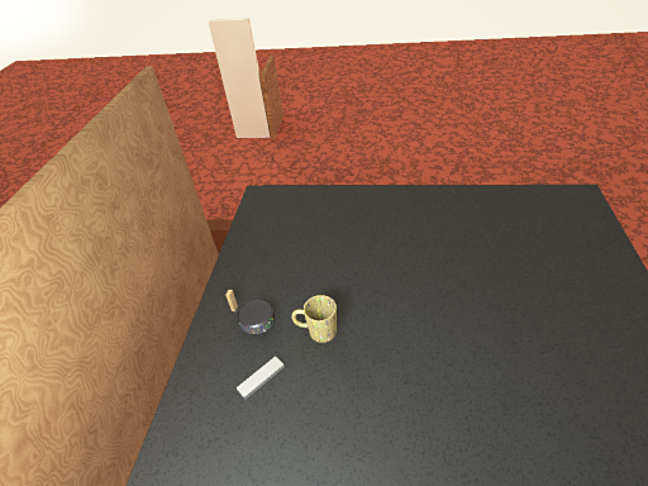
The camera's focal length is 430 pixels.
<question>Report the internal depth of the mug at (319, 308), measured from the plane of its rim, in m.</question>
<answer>0.084</answer>
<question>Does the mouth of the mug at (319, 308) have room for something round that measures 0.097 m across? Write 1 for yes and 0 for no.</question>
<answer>0</answer>
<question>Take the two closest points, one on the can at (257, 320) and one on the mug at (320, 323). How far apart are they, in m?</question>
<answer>0.056</answer>
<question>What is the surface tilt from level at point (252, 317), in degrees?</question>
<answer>0</answer>
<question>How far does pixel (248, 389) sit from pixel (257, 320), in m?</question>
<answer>0.161</answer>
